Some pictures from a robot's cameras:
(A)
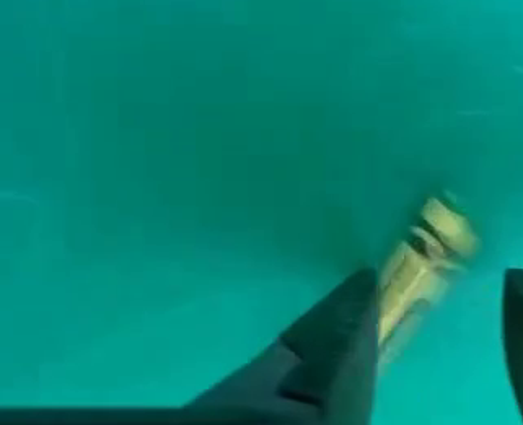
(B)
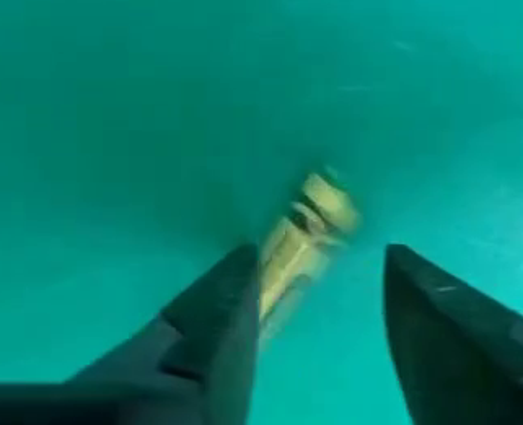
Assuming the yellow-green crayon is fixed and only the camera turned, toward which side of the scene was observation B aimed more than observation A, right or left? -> right
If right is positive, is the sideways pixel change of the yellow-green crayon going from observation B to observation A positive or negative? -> positive
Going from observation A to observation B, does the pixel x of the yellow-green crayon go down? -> yes
